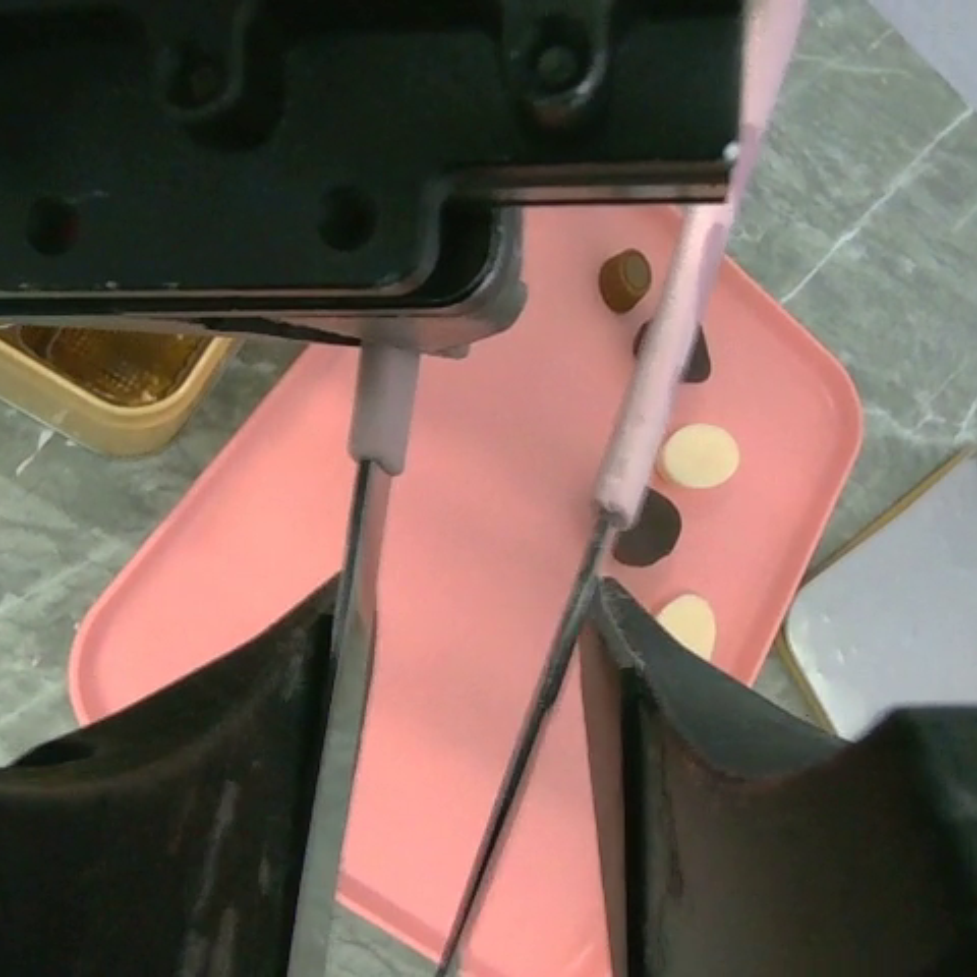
The lateral offset of the pink plastic tray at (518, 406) from the gripper fingertips is 0.7 cm to the right.
Projected onto the approach axis, the distance from the fingertips to the pink plastic tray comes to 17.0 cm.
